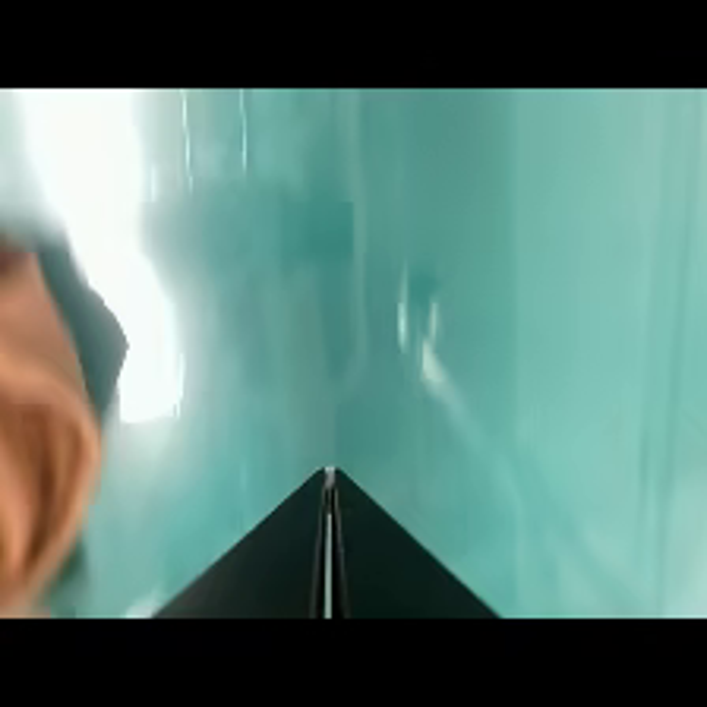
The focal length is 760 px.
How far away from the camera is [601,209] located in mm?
260

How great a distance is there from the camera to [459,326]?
27.1 centimetres

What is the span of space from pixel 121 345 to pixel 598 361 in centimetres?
17.3

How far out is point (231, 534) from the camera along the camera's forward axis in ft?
0.959

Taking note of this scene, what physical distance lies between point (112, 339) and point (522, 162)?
0.149 meters

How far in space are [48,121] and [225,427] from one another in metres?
0.117

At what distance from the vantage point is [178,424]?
0.892 feet

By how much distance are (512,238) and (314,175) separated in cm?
7.2

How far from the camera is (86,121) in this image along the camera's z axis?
0.228 metres

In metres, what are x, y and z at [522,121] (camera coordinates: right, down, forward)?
(0.062, -0.079, 0.245)

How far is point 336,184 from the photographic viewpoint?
246 millimetres

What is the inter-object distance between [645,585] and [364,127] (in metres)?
0.227

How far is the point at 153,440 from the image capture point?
0.273 m

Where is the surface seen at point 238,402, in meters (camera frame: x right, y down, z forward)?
(-0.033, 0.013, 0.272)

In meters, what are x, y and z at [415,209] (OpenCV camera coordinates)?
(0.028, -0.052, 0.252)

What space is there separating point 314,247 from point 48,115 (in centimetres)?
9.0

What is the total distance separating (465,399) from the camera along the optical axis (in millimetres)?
283

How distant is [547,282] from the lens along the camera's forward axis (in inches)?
10.57
